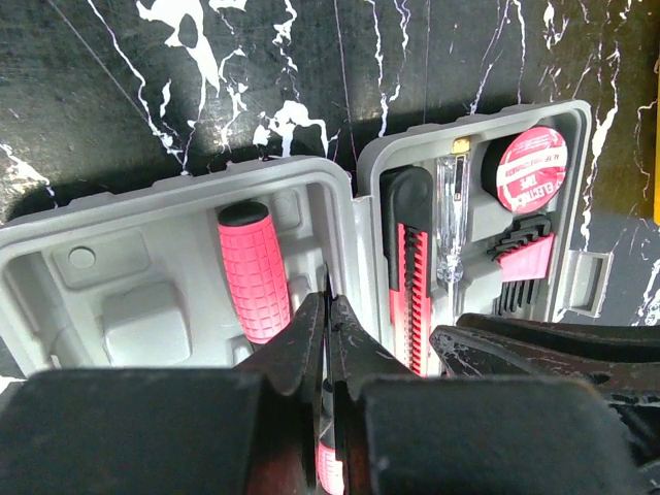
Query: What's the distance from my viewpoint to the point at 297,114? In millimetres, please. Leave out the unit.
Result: 157
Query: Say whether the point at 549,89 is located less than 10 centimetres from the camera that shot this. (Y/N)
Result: N
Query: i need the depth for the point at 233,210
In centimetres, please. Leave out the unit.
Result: 14.6
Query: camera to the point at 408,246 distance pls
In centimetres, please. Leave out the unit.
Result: 18.0
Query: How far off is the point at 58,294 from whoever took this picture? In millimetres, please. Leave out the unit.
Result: 145
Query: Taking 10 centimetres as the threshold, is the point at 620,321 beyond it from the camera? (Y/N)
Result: Y
